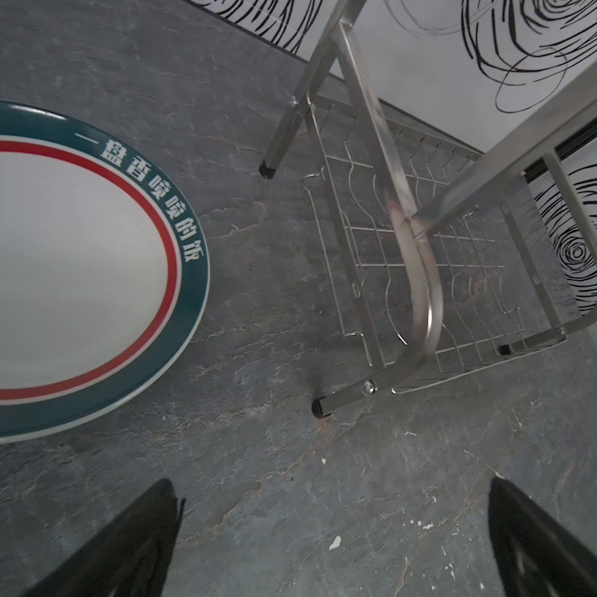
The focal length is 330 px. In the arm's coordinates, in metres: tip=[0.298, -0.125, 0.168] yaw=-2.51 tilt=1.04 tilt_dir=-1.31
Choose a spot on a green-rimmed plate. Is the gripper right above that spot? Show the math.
Green-rimmed plate: at (15, 269)
Going straight down, the gripper lands at: (199, 490)
Offset right in the image: about -0.129 m
Offset up in the image: about 0.114 m
Image right, in the arm's axes = (cos(yaw), sin(yaw)) = (cos(-2.51), sin(-2.51)) = (-0.807, -0.590)
Image up, in the arm's axes = (-sin(yaw), cos(yaw)) = (0.590, -0.807)
Move = offset right * image right + offset up * image up = -0.129 * (-0.807, -0.590) + 0.114 * (0.590, -0.807) = (0.171, -0.016) m
New position = tip + move = (0.298, -0.125) + (0.171, -0.016) = (0.469, -0.141) m
Distance to move = sqrt(0.171^2 + (-0.016)^2) = 0.172 m
Lined up (within 0.02 m)? 0.172 >= 0.02, so no
